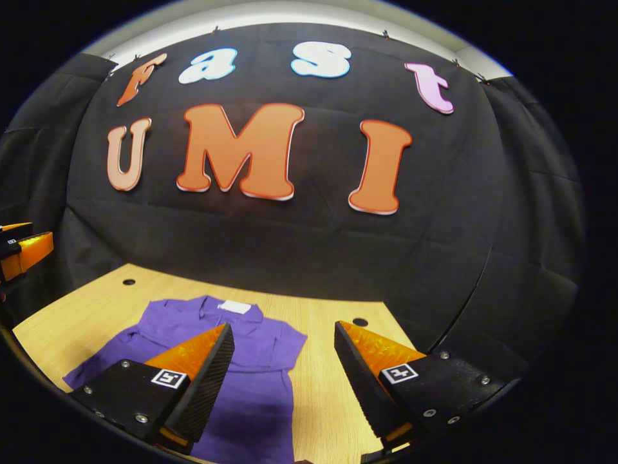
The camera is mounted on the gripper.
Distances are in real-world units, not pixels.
straight-line distance point (206,322) to point (257,337) ... 0.15 m
point (257,337) z distance from camera ... 0.45 m
point (378,137) z distance from camera ... 0.51 m
depth reading for point (213,254) ... 0.64 m
measured depth of point (206,322) ... 0.45 m
sensor-to-point (342,214) distance ... 0.60 m
point (391,115) observed depth ... 0.48 m
point (318,234) z-depth ... 0.62 m
